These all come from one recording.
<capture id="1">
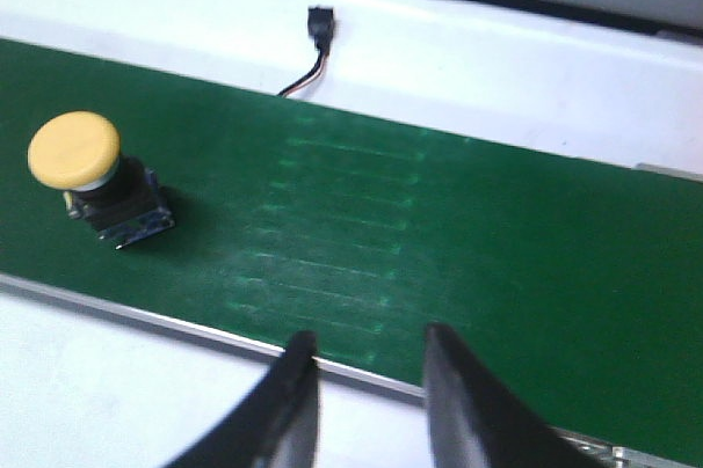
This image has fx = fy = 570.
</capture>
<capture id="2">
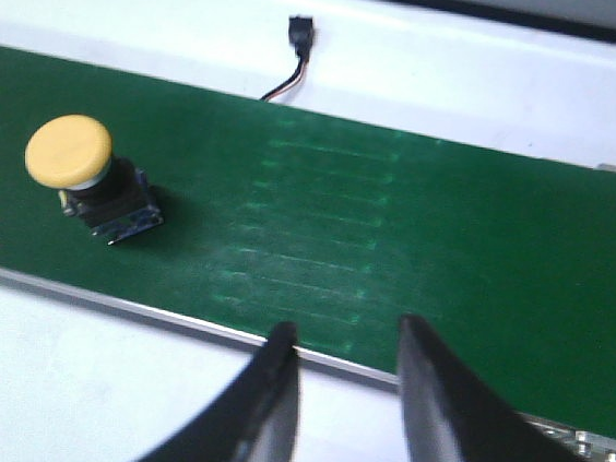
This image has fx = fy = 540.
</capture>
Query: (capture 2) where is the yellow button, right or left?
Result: Left.
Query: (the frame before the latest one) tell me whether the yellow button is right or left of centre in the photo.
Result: Left.
